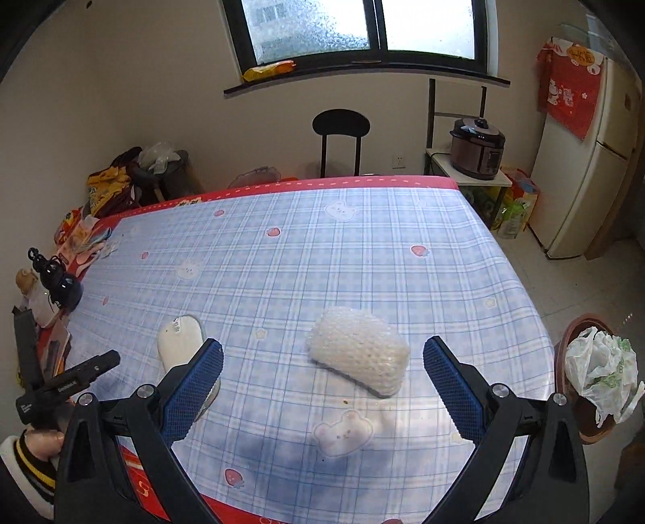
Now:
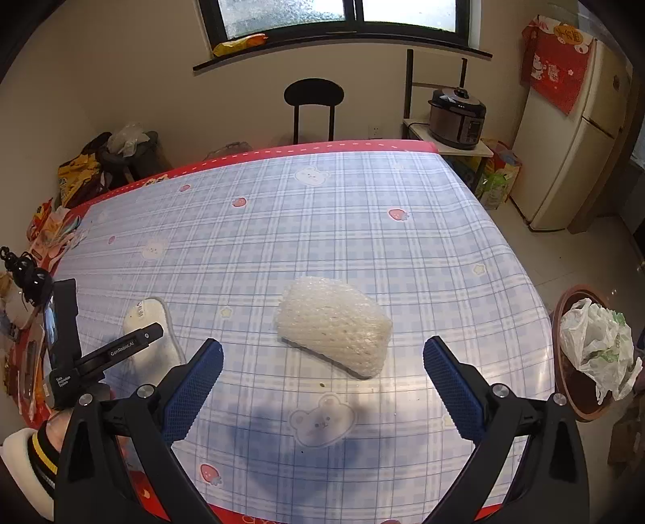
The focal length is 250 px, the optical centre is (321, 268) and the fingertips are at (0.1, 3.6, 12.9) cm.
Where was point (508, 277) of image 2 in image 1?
[516, 310]
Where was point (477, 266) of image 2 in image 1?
[489, 300]
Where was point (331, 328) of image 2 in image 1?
[357, 352]
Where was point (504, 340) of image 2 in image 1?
[509, 366]
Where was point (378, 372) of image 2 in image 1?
[396, 392]
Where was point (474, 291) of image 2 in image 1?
[484, 322]
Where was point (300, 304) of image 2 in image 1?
[331, 331]
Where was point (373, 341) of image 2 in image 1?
[393, 365]
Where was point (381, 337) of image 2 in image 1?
[400, 361]
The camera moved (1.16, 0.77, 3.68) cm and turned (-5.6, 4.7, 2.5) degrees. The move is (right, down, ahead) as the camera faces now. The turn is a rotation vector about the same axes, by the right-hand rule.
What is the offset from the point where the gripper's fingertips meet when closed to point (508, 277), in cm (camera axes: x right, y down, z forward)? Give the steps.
In image 1: (516, 310)
Lens distortion: too large to triangulate
Estimated depth: about 24.8 cm
Right of the camera: about 23.7 cm
Down from the camera: about 1.2 cm
From the fingertips = (right, down, depth) - fingertips = (23.7, 1.2, 24.8) - (0.1, 3.6, 12.9) = (23.6, -2.4, 11.9) cm
Between the fingers? no
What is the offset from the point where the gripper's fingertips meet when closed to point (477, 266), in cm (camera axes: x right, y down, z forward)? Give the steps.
In image 1: (489, 300)
Lens distortion: too large to triangulate
Estimated depth: about 28.0 cm
Right of the camera: about 20.5 cm
Down from the camera: about -0.2 cm
From the fingertips = (right, down, depth) - fingertips = (20.5, -0.2, 28.0) - (0.1, 3.6, 12.9) = (20.4, -3.8, 15.1) cm
Between the fingers? no
